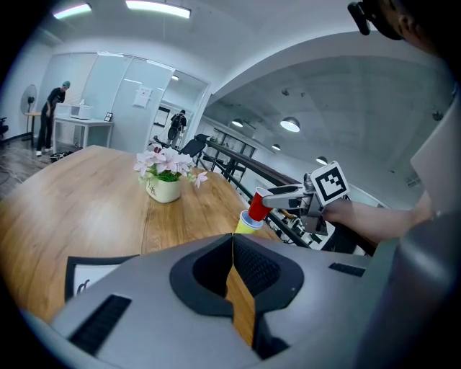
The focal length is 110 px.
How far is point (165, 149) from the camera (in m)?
0.273
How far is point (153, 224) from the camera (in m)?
0.244
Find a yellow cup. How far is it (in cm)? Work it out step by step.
Pixel: (247, 225)
Opposite edges: (239, 221), (260, 228)
Apparent size = sqrt((260 - 239)^2 + (228 - 221)^2) = 22 px
True size: about 6.4 cm
Distance = focal length * true size / apparent size = 110 * 6.4 / 22 = 32.0 cm
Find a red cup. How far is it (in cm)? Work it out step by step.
Pixel: (258, 212)
Opposite edges: (252, 201), (271, 208)
Apparent size = sqrt((271 - 252)^2 + (208 - 201)^2) = 20 px
True size: about 5.2 cm
Distance = focal length * true size / apparent size = 110 * 5.2 / 20 = 28.6 cm
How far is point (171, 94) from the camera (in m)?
2.804
